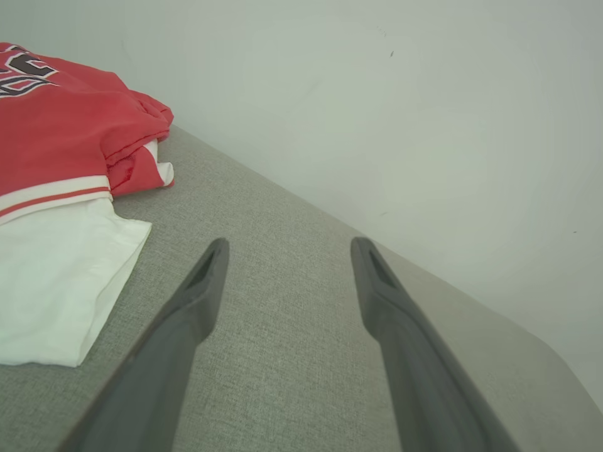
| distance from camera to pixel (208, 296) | 3 in. |
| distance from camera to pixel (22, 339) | 6 in. |
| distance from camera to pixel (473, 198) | 25 in. |
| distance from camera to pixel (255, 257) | 11 in. |
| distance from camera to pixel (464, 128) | 23 in. |
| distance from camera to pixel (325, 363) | 10 in. |
